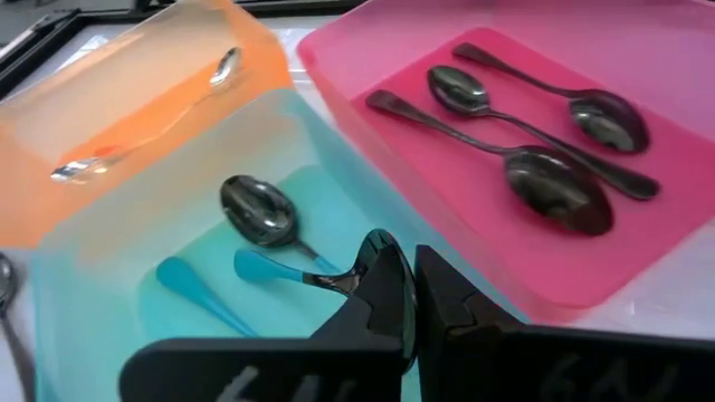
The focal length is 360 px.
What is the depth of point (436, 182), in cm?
25.2
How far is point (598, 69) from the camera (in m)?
0.262
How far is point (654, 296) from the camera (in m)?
0.182
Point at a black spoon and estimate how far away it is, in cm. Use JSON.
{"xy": [458, 89], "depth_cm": 27.9}
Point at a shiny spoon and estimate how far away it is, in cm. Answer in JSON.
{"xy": [552, 183], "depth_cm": 21.5}
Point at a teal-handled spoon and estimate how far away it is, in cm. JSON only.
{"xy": [177, 275], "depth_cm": 25.9}
